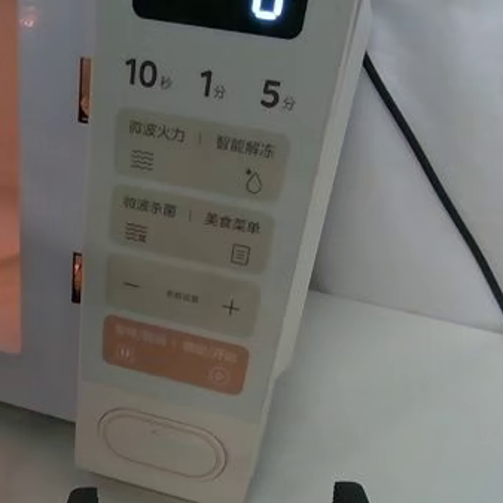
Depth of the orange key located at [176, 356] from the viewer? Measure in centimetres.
I'd say 23.3 centimetres.
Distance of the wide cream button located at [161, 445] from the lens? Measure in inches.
10.1 inches, roughly.
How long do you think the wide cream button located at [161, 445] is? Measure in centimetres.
It's 5.7 centimetres long.
